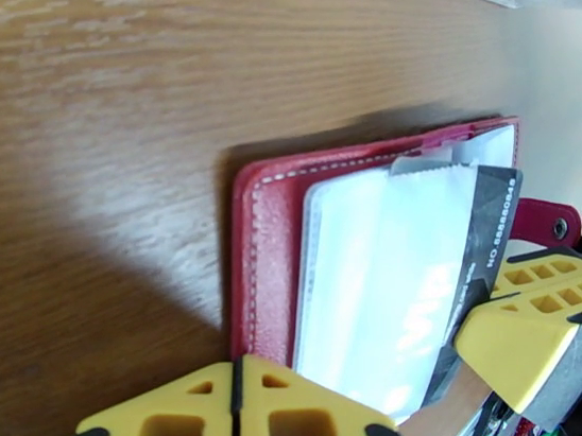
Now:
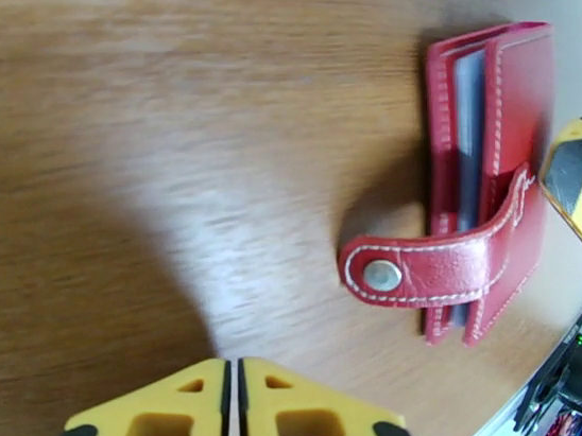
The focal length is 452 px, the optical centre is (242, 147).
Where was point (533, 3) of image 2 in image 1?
[444, 66]
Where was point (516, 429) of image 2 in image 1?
out of view
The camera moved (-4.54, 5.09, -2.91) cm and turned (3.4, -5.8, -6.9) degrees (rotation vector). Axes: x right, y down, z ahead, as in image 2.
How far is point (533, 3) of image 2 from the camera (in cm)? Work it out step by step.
Same point in image 1: (444, 66)
Lens distortion: too large to triangulate
Depth by eye ≈ 14.9 cm
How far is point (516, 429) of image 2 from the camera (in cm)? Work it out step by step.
Same point in image 1: out of view, so can't triangulate
Depth by eye ≈ 28.0 cm
